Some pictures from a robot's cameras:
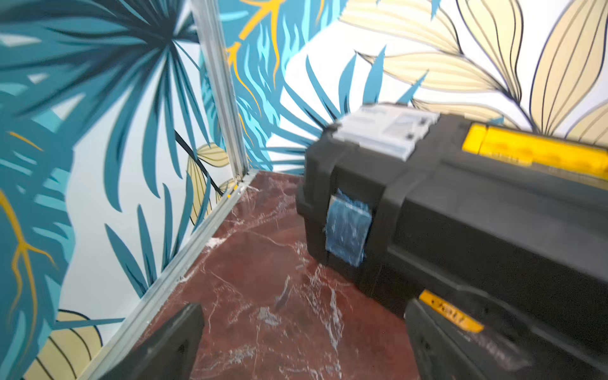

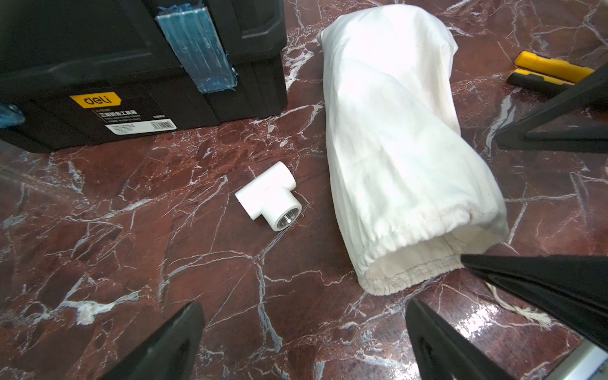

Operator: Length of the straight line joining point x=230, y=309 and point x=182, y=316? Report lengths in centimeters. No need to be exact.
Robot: 15
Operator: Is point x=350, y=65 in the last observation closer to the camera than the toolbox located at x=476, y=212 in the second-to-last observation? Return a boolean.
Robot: false
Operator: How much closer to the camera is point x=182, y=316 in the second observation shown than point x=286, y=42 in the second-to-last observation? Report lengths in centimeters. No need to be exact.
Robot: 30
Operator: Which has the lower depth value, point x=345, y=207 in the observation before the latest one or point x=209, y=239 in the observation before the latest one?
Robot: point x=345, y=207 in the observation before the latest one
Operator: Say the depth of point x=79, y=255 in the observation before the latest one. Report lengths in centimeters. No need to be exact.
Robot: 25
